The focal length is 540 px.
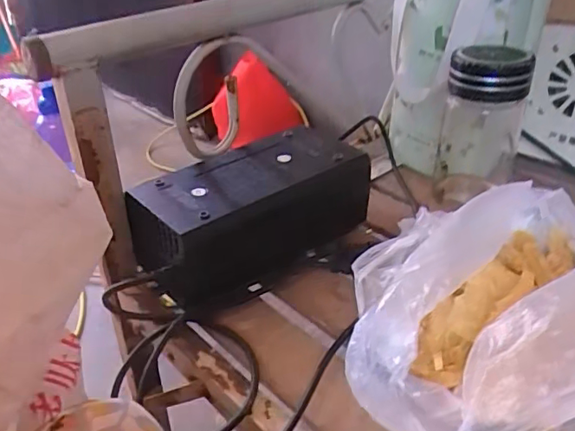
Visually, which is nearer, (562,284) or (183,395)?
(562,284)

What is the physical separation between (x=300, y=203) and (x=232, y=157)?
80mm

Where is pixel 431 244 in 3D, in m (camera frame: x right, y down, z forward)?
(0.106, 0.021, 0.411)

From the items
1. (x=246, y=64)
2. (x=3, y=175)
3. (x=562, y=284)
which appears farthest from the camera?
(x=246, y=64)

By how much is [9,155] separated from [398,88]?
17.51 inches

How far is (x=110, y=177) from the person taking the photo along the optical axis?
0.463 meters

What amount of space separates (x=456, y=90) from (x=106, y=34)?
0.287 m

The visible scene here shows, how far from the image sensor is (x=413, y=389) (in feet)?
1.247

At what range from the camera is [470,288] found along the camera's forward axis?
42.5cm

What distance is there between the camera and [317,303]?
0.471 metres

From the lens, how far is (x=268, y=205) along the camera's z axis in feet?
1.527

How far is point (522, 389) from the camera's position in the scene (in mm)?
331

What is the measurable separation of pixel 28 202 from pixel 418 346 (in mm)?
277

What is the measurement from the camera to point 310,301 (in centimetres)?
47.2

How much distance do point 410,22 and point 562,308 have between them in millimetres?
309

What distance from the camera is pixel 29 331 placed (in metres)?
0.295

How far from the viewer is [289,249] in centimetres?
54.6

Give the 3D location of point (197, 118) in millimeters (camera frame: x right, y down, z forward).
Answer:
(-263, -283, 1567)

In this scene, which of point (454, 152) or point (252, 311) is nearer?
point (252, 311)

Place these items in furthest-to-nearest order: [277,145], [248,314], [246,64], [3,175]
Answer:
[246,64] → [277,145] → [248,314] → [3,175]

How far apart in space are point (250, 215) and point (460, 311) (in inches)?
7.02

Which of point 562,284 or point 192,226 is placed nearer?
point 562,284

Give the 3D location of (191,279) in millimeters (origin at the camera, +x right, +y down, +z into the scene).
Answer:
(-87, 59, 491)
